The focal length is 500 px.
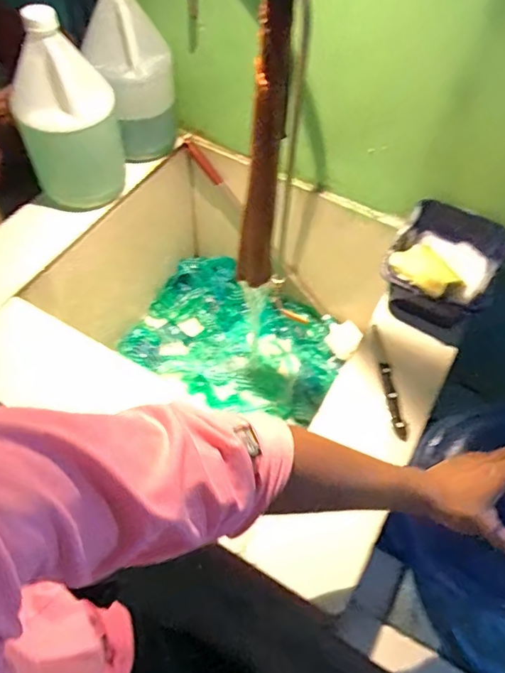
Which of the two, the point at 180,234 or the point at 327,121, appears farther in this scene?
the point at 180,234

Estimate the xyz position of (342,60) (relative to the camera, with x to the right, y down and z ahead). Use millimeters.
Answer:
(128, -391, 705)

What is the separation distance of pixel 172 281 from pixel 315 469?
874 mm

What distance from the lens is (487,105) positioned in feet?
2.586

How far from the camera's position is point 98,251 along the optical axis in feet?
3.641

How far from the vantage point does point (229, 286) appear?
121.9 centimetres

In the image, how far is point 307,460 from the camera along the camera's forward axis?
41.7 centimetres

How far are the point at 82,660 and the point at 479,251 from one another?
2.542ft

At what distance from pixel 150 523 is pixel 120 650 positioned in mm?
403

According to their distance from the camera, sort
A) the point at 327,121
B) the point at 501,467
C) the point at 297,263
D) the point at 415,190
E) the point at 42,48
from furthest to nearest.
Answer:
the point at 297,263, the point at 415,190, the point at 327,121, the point at 42,48, the point at 501,467

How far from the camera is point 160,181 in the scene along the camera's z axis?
101.0 cm

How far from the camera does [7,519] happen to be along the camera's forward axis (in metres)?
0.206

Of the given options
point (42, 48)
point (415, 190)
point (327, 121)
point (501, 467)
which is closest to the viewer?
point (501, 467)

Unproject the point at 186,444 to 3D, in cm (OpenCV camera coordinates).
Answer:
(-4.2, 6.9, 32.5)

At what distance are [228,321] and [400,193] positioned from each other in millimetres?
490

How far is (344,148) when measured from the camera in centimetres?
86.1

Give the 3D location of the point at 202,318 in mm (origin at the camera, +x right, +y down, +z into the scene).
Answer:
(-121, -43, 1213)

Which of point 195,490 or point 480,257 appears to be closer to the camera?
point 195,490

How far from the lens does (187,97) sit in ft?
3.167

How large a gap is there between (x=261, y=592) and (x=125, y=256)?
0.796 metres

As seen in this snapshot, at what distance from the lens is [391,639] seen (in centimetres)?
68.6

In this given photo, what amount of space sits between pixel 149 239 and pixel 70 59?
45.6cm

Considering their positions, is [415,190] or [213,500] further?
[415,190]
